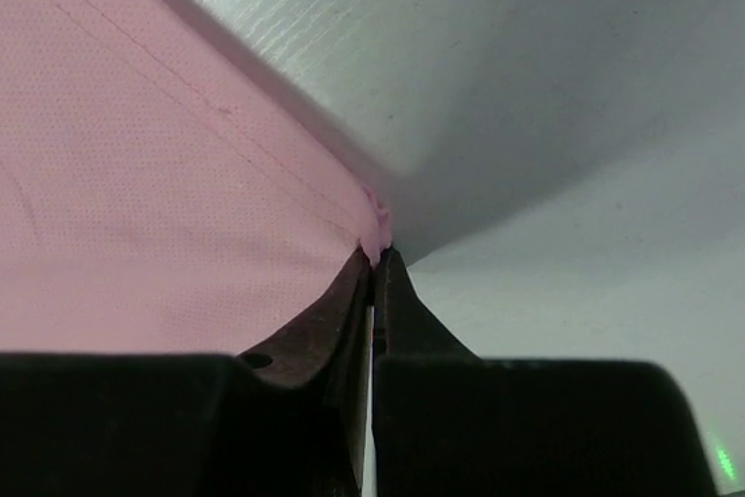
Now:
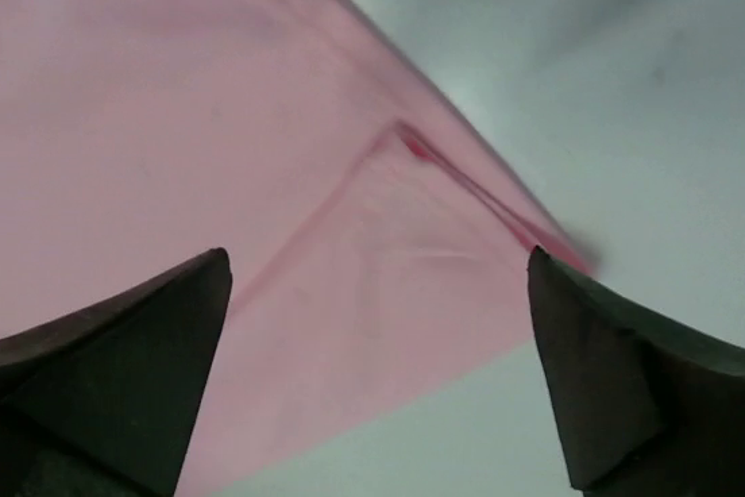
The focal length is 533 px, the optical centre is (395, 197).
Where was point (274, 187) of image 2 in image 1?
out of view
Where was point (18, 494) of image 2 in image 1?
on the gripper
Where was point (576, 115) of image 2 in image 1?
out of view
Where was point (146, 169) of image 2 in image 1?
out of view
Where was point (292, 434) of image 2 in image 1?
out of view
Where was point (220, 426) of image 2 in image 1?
out of view
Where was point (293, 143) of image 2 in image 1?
out of view
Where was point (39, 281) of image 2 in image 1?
out of view
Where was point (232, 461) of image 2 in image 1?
out of view
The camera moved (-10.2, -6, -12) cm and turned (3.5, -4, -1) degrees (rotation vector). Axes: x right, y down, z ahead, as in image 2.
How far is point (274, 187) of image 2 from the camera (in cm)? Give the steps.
Same point in image 1: out of view, so can't triangulate
Depth by eye ~ 22.5 cm
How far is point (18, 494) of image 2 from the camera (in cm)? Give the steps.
Same point in image 1: it moves with the camera, so can't triangulate
Depth by eye ~ 7.0 cm
